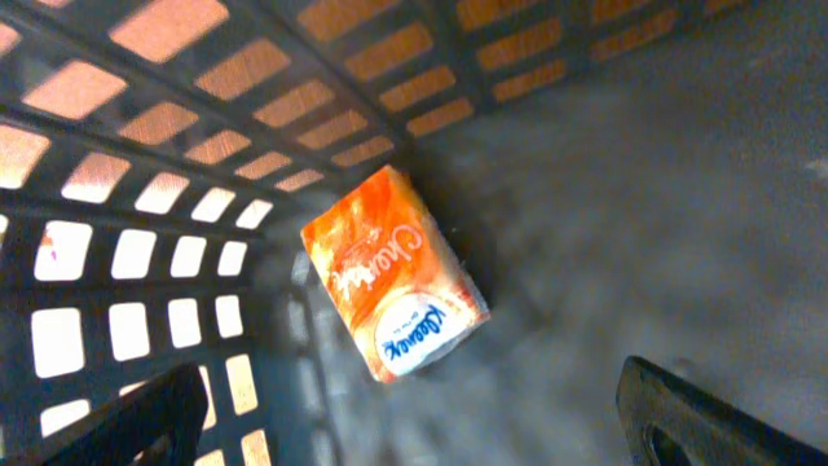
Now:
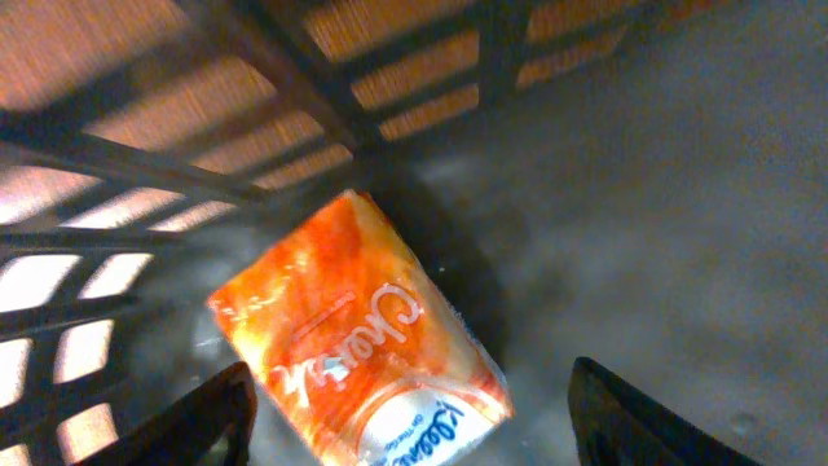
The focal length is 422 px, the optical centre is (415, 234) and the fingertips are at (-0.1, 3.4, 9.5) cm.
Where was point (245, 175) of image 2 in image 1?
[326, 152]
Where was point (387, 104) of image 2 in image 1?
[403, 110]
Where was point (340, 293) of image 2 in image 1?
[374, 227]
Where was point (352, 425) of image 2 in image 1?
[374, 314]
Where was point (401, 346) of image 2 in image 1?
[408, 263]
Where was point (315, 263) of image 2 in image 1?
[361, 209]
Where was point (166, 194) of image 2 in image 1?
[284, 160]
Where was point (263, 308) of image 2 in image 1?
[329, 236]
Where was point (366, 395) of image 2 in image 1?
[384, 294]
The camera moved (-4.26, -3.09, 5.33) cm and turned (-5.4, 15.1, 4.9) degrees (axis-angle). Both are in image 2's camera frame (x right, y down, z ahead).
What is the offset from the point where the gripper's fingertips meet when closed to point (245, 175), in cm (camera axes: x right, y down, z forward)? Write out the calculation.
In image 1: (326, 152)
Lens distortion: small
Corrected for the turn = (326, 152) rotated by (5.4, -15.1, -4.9) degrees = (186, 113)
Shift in y = 113 - 175 = -62 px
Pixels from centre = 113 - 234 = -121 px
Depth = (focal length × move down - pixels from centre × move ahead) / shift = (422 × (-3.09) - (-121) × 5.33) / (-62) = (-1303.98 - (-644.93)) / (-62) = -659.05 / (-62) = 10.6 cm
Right of the camera = (x - centre x) × depth / focal length = (245 - 415) × 10.6 / 422 = -4.3 cm
Down from the camera = (y - centre y) × depth / focal length = (175 - 234) × 10.6 / 422 = -1.5 cm
From the fingertips = (right, down, depth) - fingertips = (-4.3, -1.5, 10.6) - (-0.1, 3.4, 9.5) = (-4.2, -4.9, 1.1) cm
Is that point where the fingertips would close? no
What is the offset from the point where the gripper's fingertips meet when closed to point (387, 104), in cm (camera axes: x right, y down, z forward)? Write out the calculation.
In image 1: (403, 110)
Lens distortion: small
Corrected for the turn = (403, 110) rotated by (5.4, -15.1, -4.9) degrees = (272, 65)
Shift in x = 272 - 387 = -115 px
Pixels from centre = 272 - 415 = -143 px
Depth = (focal length × move right - pixels from centre × move ahead) / shift = (422 × (-4.26) - (-143) × 5.33) / (-115) = (-1797.72 - (-762.19)) / (-115) = -1035.53 / (-115) = 9.0 cm
Right of the camera = (x - centre x) × depth / focal length = (387 - 415) × 9.0 / 422 = -0.6 cm
Down from the camera = (y - centre y) × depth / focal length = (104 - 234) × 9.0 / 422 = -2.8 cm
From the fingertips = (right, down, depth) - fingertips = (-0.6, -2.8, 9.0) - (-0.1, 3.4, 9.5) = (-0.5, -6.2, -0.5) cm
Is that point where the fingertips would close? no
